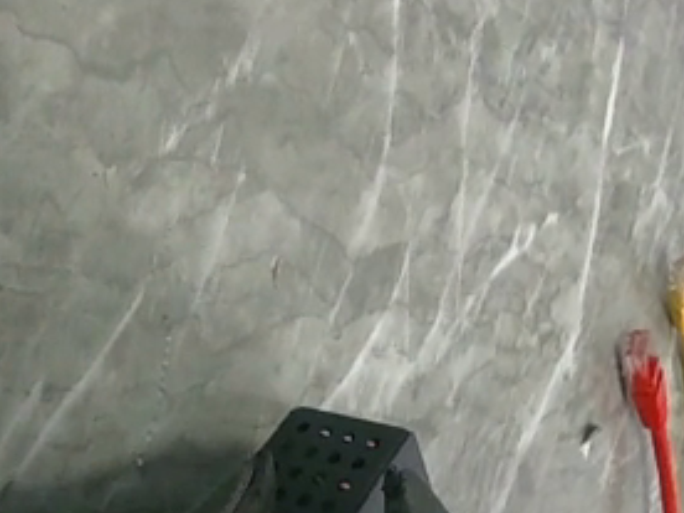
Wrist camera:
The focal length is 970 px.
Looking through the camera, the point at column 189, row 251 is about 6.0 inches away.
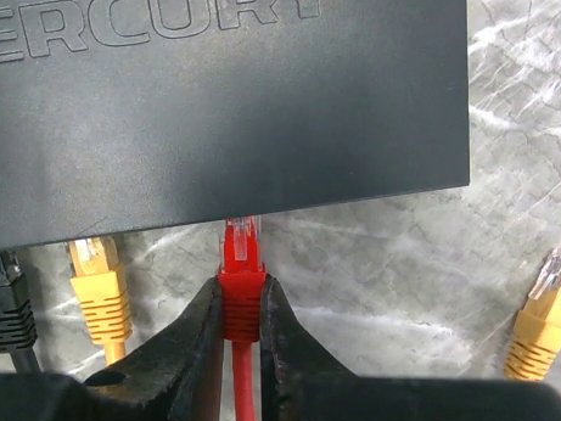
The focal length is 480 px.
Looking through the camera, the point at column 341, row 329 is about 6.2 inches away.
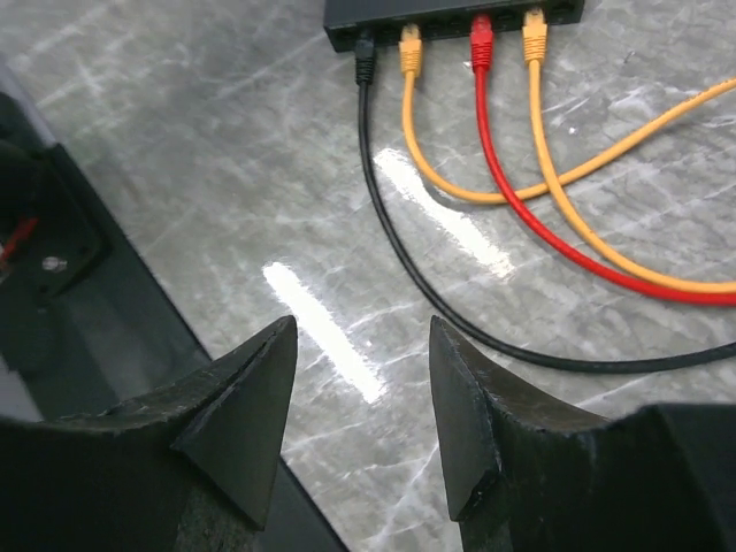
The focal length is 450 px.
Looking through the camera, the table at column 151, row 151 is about 13.3 inches away.
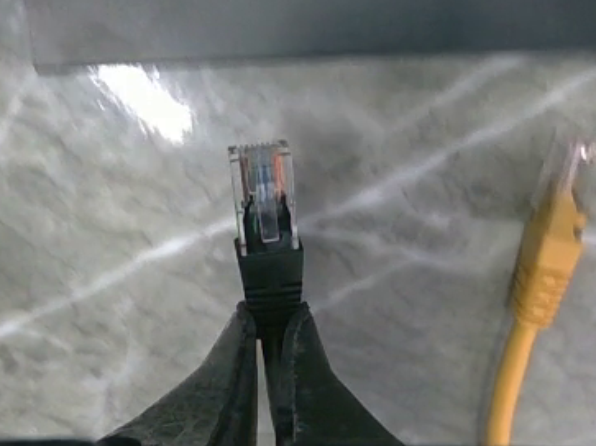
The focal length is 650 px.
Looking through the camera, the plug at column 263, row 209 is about 4.9 inches away.
